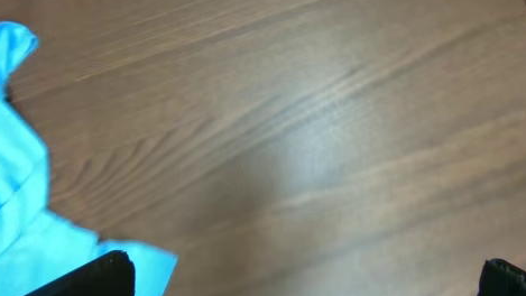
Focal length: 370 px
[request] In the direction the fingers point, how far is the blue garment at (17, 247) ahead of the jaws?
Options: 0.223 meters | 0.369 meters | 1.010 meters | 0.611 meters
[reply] 0.223 meters
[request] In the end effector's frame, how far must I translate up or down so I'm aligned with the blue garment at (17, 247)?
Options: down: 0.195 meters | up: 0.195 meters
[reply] down: 0.195 meters
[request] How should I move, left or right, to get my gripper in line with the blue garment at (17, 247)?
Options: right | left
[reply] left
